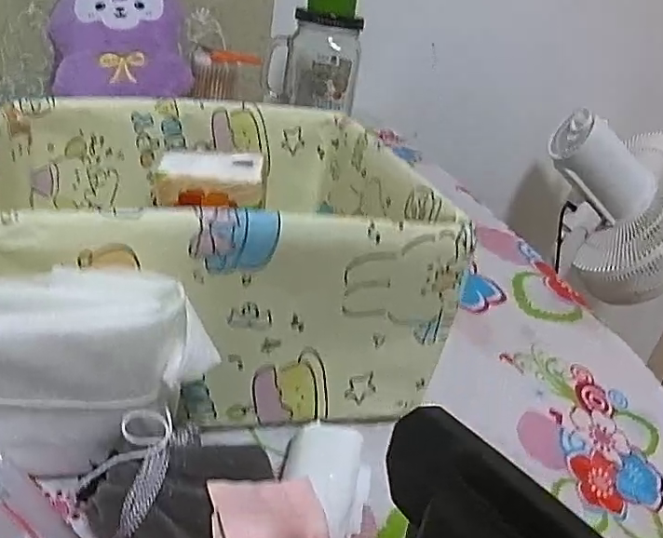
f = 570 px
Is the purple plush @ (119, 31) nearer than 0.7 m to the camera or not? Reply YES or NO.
YES.

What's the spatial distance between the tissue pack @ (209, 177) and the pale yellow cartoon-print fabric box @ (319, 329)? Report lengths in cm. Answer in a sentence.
Measured in 3D, the distance from the tissue pack @ (209, 177) to the pale yellow cartoon-print fabric box @ (319, 329) is 10.1 cm.

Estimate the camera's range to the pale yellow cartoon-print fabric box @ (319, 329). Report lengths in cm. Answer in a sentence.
Measured from the camera, the pale yellow cartoon-print fabric box @ (319, 329) is 20.9 cm away.

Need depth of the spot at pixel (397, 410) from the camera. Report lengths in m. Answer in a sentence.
From the lens, the spot at pixel (397, 410) is about 0.247 m away.

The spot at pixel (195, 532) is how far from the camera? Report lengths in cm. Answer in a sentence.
Measured from the camera, the spot at pixel (195, 532) is 15.2 cm away.

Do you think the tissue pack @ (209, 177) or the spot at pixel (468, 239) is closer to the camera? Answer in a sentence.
Between the tissue pack @ (209, 177) and the spot at pixel (468, 239), the lens is nearest to the spot at pixel (468, 239).

